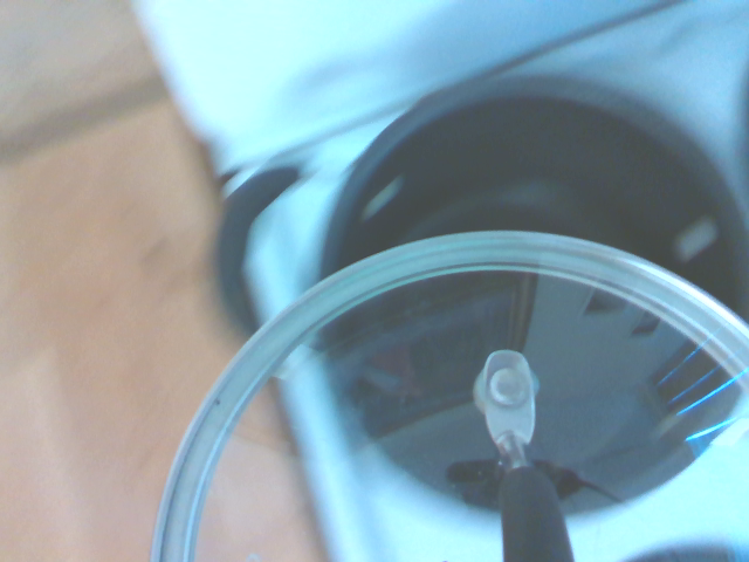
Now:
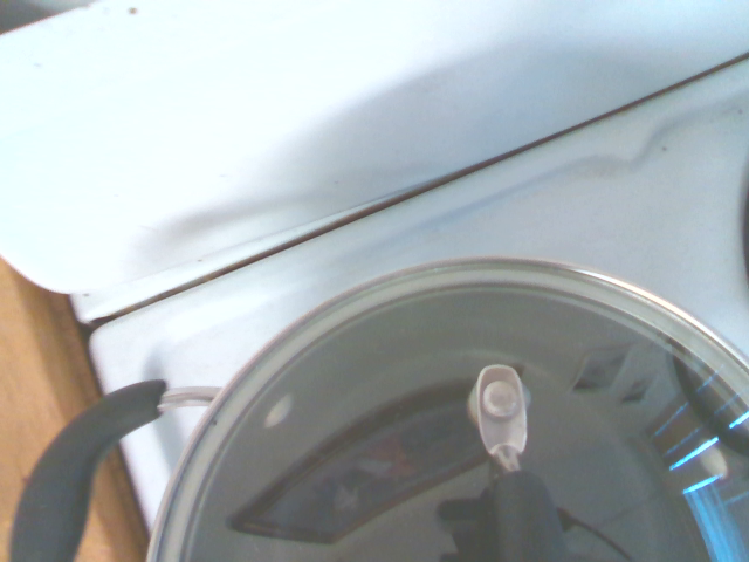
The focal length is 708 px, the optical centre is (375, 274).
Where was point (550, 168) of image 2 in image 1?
[590, 57]
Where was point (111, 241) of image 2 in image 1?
[255, 89]
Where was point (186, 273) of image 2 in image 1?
[300, 133]
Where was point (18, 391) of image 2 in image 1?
[178, 211]
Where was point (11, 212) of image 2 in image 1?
[193, 53]
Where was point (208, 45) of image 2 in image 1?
out of view
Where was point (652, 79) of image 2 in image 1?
out of view
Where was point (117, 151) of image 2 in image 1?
[270, 8]
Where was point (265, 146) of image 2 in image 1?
[371, 14]
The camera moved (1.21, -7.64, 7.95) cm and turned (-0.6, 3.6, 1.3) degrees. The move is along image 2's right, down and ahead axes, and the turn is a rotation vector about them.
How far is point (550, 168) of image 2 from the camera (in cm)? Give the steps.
Match in image 1: (590, 57)
Lens distortion: small
Corrected for the turn = (590, 57) rotated by (0.6, -3.6, -1.3) degrees = (538, 48)
Shift in y = 48 - 168 = -120 px
Pixels from centre = 48 - 274 = -226 px
Depth = (focal length * move down - pixels from centre * move ahead) / shift = (708 * (-7.64) - (-226) * 7.95) / (-120) = (-5409.12 - (-1796.7)) / (-120) = -3612.42 / (-120) = 30.1 cm
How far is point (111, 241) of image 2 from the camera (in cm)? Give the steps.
Match in image 1: (255, 89)
Lens distortion: small
Corrected for the turn = (255, 89) rotated by (0.6, -3.6, -1.3) degrees = (204, 82)
Shift in y = 82 - 241 = -159 px
Pixels from centre = 82 - 274 = -192 px
Depth = (focal length * move down - pixels from centre * move ahead) / shift = (708 * (-7.64) - (-192) * 7.95) / (-159) = (-5409.12 - (-1526.4)) / (-159) = -3882.72 / (-159) = 24.4 cm
